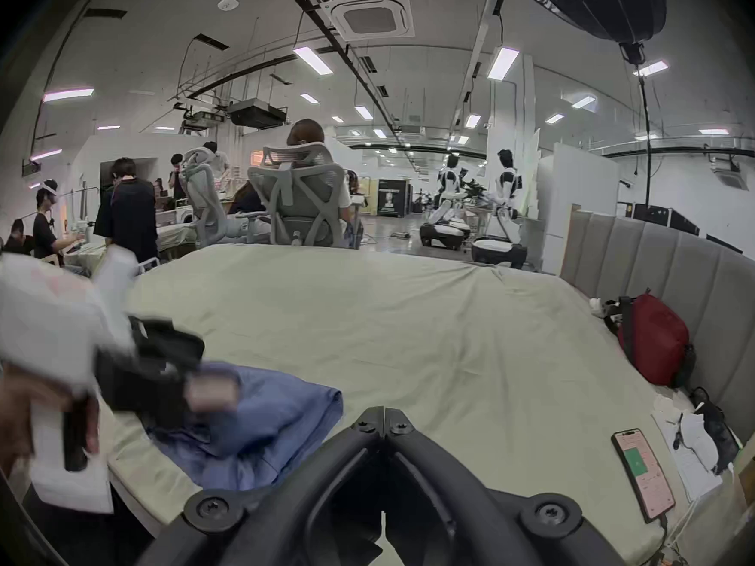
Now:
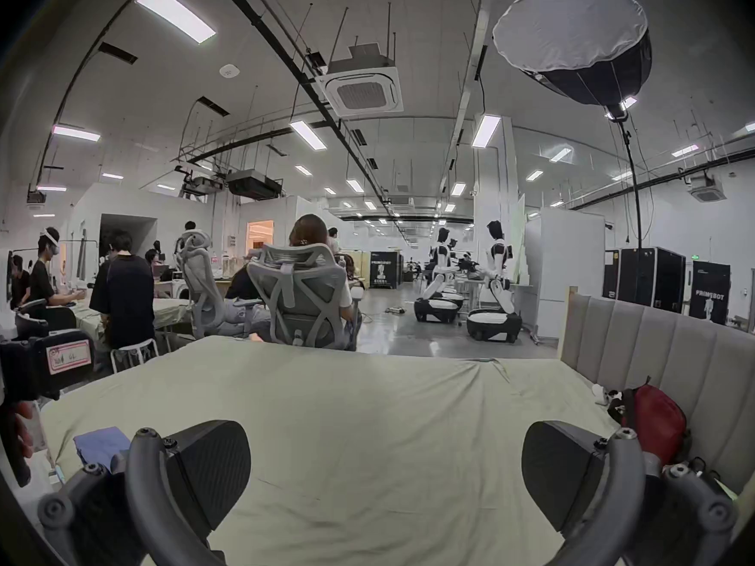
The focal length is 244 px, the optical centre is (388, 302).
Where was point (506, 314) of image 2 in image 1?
[511, 244]
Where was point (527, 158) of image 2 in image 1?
[547, 100]
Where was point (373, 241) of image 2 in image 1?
[383, 172]
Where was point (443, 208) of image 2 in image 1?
[456, 140]
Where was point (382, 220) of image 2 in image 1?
[392, 150]
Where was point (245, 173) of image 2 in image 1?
[247, 102]
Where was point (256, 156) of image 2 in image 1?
[258, 85]
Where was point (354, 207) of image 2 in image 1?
[363, 135]
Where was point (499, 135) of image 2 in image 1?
[518, 71]
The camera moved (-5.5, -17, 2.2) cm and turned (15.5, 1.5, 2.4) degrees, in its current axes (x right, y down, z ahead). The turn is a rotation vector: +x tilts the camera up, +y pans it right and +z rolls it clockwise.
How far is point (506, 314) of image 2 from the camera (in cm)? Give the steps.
In image 1: (511, 244)
Lens distortion: too large to triangulate
Depth ≈ 284.5 cm
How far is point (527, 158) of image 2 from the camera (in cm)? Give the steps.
In image 1: (547, 100)
Lens distortion: too large to triangulate
Depth ≈ 532.0 cm
